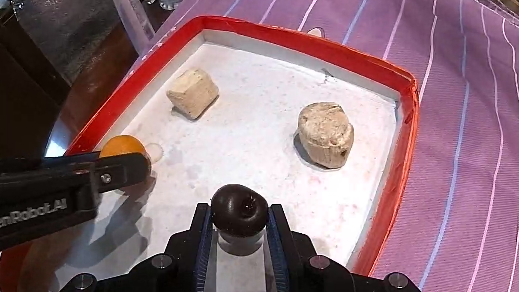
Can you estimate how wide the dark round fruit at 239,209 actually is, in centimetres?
I'd estimate 2.6 centimetres.
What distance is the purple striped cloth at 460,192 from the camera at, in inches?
Roughly 5.1 inches from the viewpoint.
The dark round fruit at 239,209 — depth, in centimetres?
About 11.1 centimetres.
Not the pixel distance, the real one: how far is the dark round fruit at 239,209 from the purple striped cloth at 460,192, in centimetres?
About 15.3 centimetres, straight-line.
